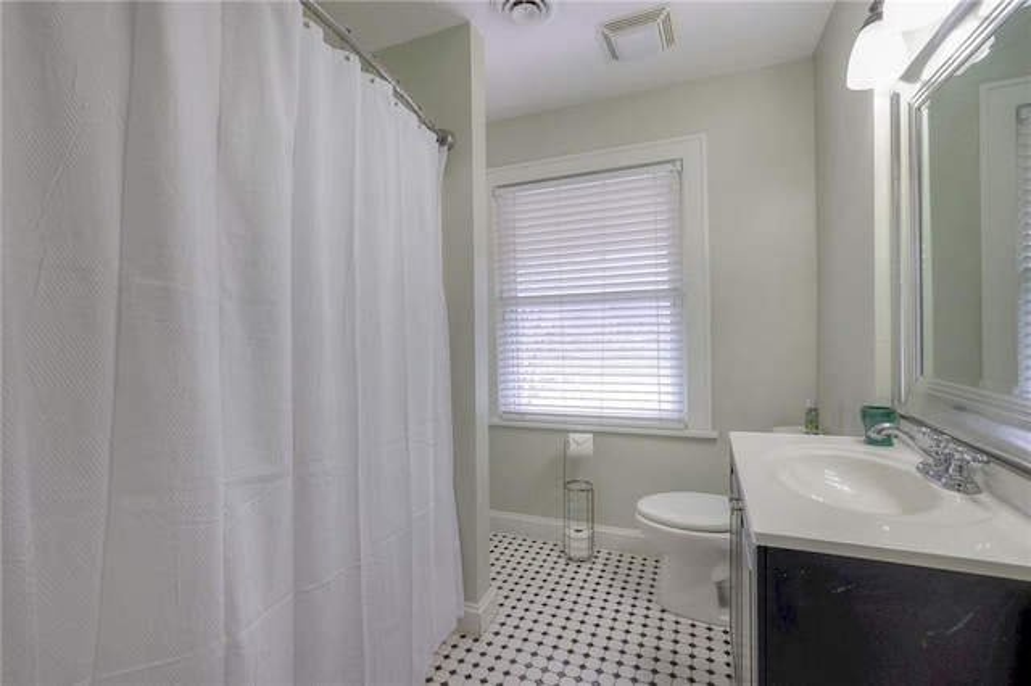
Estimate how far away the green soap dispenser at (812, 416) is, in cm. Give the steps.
Edge pixels: (812, 399), (811, 433)
Physical size ~ 15.4 cm
Apparent size = sqrt((812 - 811)**2 + (433 - 399)**2) = 34 px
Focal length ~ 410 px
Distance = focal length * physical size / apparent size = 410 * 15.4 / 34 = 185.7 cm
